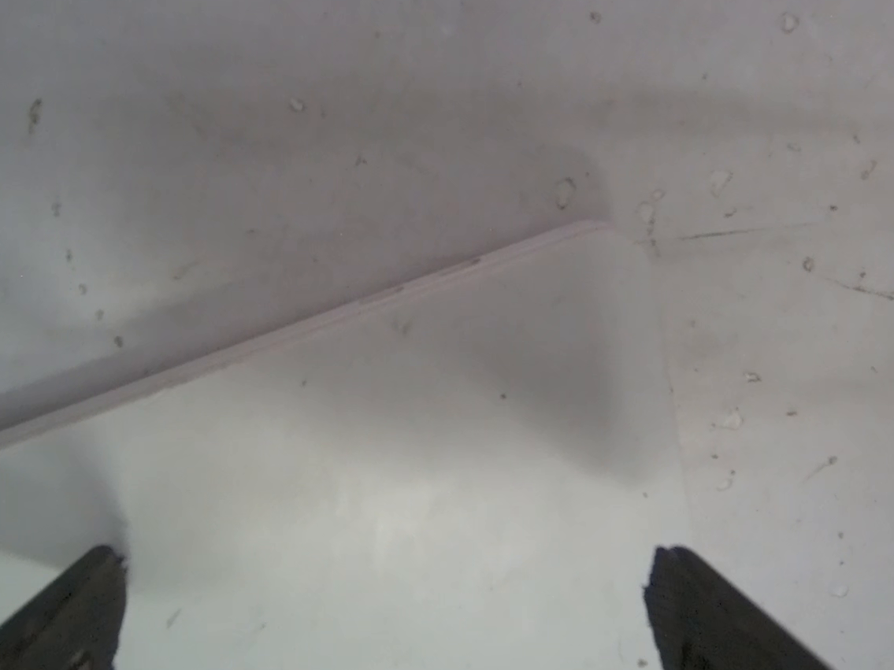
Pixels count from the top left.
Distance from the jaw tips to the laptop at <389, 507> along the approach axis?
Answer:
2.0 centimetres
